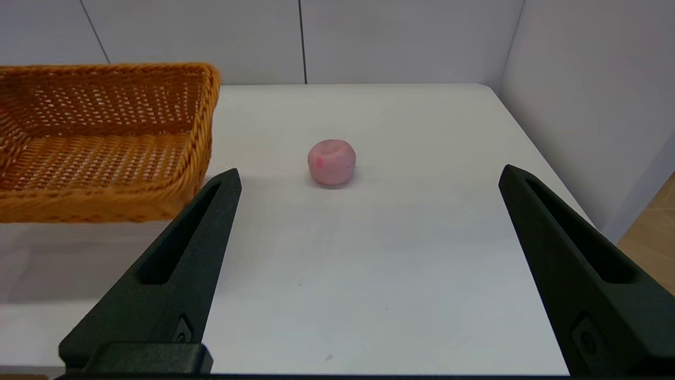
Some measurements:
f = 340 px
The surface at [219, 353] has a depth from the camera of 0.271 metres.
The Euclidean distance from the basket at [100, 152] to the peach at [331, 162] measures 0.281 metres.
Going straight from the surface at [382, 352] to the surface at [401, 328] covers 0.028 metres.
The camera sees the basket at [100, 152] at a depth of 0.410 metres.
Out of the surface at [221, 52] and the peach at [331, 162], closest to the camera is the peach at [331, 162].
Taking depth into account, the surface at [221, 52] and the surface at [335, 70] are 0.223 metres apart.
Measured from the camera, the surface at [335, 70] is 0.675 metres away.
